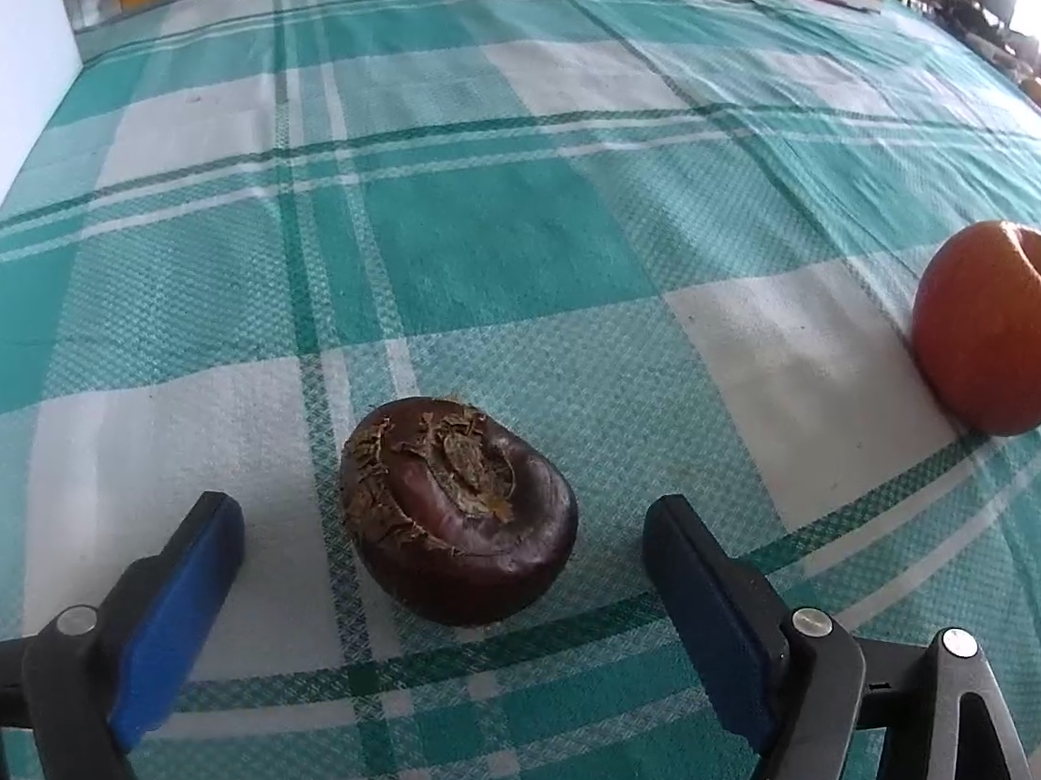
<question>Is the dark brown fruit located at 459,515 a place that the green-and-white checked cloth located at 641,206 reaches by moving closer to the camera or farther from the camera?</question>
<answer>Closer.</answer>
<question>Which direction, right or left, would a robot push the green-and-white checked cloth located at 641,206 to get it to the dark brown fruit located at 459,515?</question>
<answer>Left.</answer>
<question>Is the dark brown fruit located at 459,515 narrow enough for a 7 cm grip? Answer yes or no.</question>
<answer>Yes.</answer>
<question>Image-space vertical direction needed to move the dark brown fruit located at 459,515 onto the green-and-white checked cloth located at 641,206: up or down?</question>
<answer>Up.</answer>
